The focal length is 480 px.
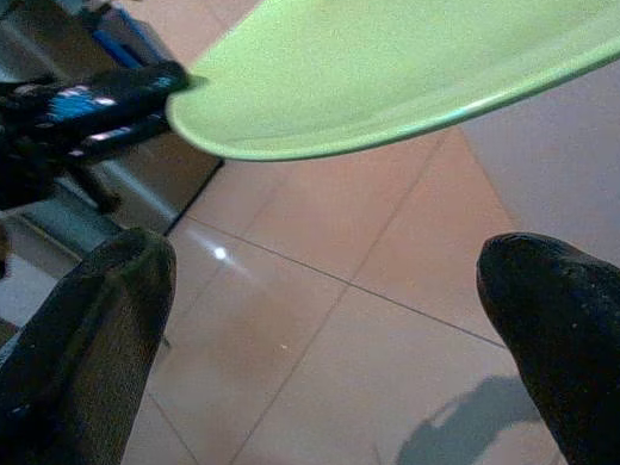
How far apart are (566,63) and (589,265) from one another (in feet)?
0.123

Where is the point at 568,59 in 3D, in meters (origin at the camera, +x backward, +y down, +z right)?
(-0.089, -0.032, 0.047)

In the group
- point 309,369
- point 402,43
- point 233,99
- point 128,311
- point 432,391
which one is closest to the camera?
point 128,311

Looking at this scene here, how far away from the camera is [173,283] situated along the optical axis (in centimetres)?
10.1

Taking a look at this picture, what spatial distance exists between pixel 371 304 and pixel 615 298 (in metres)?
1.031

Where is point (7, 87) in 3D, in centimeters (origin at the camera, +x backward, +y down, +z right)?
(-19.6, -6.1, -12.7)

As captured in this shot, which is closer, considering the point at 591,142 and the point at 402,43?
the point at 402,43

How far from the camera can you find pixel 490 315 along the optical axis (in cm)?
10.1

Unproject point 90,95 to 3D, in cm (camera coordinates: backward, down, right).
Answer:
(-19.5, -5.7, -9.2)

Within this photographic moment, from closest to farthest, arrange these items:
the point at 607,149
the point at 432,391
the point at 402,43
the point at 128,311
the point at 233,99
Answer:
the point at 128,311
the point at 402,43
the point at 233,99
the point at 607,149
the point at 432,391

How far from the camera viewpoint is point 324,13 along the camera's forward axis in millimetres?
217

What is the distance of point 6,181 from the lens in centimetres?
19.4

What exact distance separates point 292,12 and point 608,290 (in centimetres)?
20.5

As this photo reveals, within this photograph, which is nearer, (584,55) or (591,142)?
(584,55)

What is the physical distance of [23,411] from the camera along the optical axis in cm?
5.6

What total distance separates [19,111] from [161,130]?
0.059 metres

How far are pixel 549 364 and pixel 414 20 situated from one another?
0.417 feet

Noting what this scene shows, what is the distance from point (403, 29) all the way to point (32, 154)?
0.158 meters

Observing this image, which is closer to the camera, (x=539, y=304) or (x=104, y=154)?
(x=539, y=304)

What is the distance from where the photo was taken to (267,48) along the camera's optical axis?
21.9cm

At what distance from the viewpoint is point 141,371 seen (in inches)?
3.23

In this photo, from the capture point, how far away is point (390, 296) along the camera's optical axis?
107.0 centimetres

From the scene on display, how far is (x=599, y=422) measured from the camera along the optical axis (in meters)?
0.071
